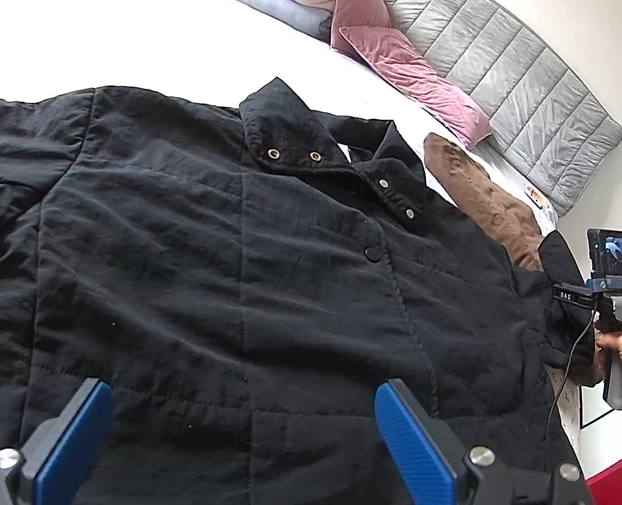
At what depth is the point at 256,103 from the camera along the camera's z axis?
1.214 ft

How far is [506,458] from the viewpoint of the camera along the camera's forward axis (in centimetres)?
25.4

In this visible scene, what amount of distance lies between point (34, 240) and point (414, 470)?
0.19 m

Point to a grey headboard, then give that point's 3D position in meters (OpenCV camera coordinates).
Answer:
(500, 69), at (0.914, -0.853, 1.339)

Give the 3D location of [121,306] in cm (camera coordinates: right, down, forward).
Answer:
(-9.2, 2.6, 15.7)

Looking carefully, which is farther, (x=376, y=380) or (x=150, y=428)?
(x=376, y=380)

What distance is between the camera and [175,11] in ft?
2.50

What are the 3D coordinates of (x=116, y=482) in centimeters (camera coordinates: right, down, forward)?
(-7.5, 9.3, 10.7)

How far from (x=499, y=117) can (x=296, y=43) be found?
974 millimetres

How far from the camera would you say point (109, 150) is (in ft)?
0.77

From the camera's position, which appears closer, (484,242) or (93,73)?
(93,73)

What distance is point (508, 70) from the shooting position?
52.10 inches

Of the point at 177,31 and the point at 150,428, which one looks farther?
the point at 177,31

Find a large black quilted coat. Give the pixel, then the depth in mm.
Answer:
(226, 296), 210 mm

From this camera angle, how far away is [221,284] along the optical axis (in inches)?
8.47

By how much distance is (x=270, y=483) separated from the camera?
0.476 feet

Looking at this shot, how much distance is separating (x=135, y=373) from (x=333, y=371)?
12.0 centimetres

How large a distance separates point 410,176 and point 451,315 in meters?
0.18

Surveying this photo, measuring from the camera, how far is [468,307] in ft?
1.21
